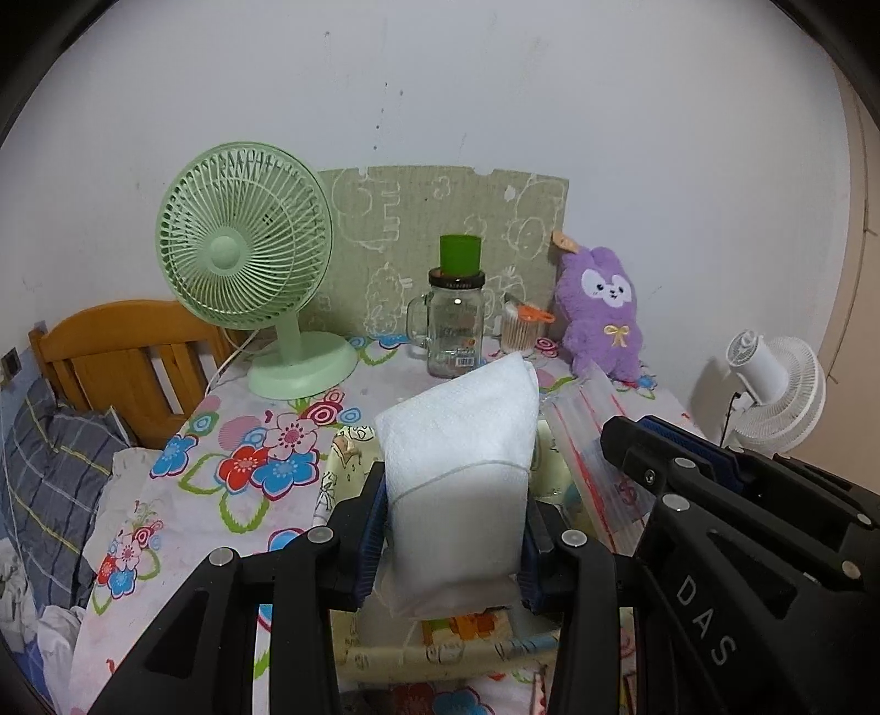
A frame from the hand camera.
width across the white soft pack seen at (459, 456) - 4.1 cm
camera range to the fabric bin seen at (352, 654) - 10.3 cm
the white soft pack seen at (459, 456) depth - 9.3 cm
